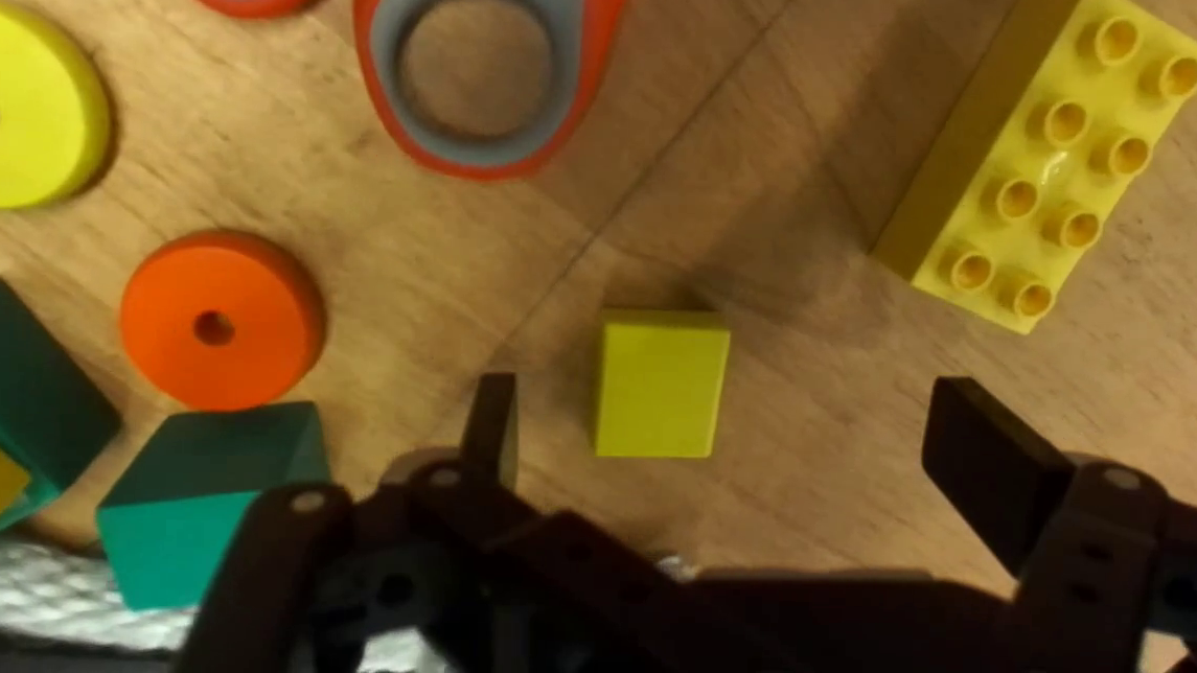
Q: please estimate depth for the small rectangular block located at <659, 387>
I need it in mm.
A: roughly 169mm
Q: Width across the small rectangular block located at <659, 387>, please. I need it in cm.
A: roughly 3cm
